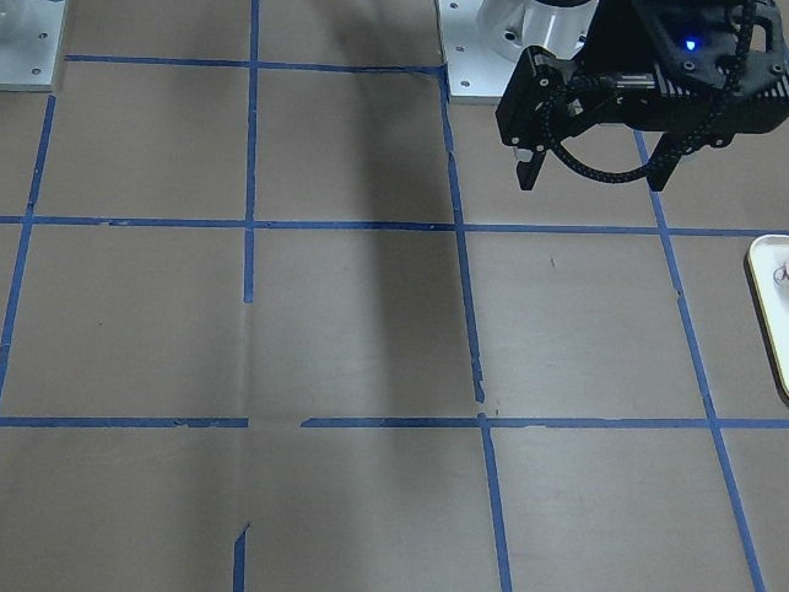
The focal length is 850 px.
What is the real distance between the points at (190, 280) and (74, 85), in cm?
31.5
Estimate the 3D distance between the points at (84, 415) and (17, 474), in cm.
8.2
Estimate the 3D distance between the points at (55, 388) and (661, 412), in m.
0.618
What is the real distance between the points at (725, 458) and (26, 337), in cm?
72.6
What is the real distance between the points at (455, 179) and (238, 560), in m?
0.505
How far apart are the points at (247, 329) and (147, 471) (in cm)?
17.8
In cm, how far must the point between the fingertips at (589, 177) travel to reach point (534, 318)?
35.6
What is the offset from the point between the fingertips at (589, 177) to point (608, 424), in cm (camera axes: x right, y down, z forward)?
10.6, 21.3, 27.3
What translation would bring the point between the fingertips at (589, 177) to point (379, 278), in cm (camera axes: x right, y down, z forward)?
-12.0, 6.3, 34.7
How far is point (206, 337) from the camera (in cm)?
90.1
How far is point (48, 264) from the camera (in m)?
0.937
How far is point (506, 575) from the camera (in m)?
0.791
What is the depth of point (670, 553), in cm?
80.4
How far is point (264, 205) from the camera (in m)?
0.985
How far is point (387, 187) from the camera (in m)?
1.006
